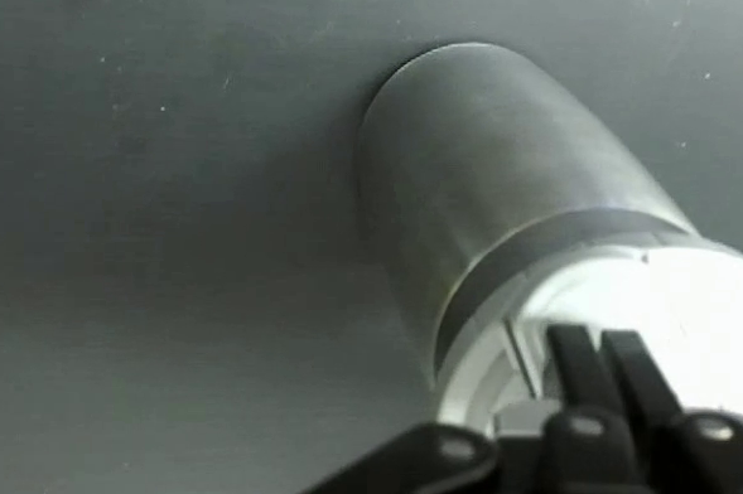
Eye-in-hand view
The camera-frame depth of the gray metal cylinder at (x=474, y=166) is 25.5cm.
